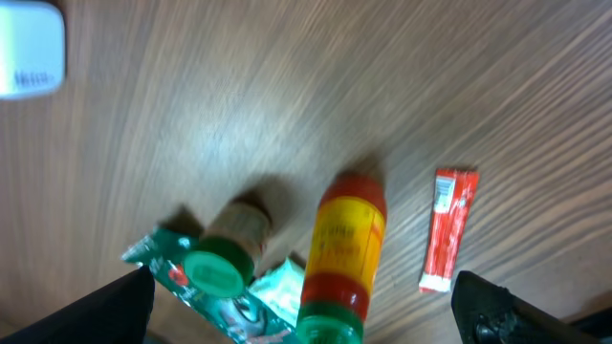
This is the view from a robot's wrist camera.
Give me the side offset to the green packet at x=241, y=315, measured from the fingertips. Use centimeters. Use a full sentence. To line the gripper up with the green packet at x=241, y=315, it needs to move 9 cm to the left.
Give me the side offset to the white barcode scanner at x=32, y=33, measured from the fingertips. Use centimeters. Use a full sentence. To line the gripper up with the white barcode scanner at x=32, y=33, it needs to move 24 cm to the left.
How far vertically does the green packet at x=241, y=315 sit from the gripper's forward line, in the gripper's own frame? Use centimeters. Use a full sentence. According to the wrist camera, the green packet at x=241, y=315 sits relative to the claw's center line at 30 cm down.
Would a 16 cm advance of the TCP along its approach vector fall short of the green packet at x=241, y=315? Yes
How far past the fingertips, in the pointing direction, is the white barcode scanner at x=32, y=33? Use centimeters. Use a full sentence. The axial distance from the jaws to the white barcode scanner at x=32, y=33 is 23 cm.
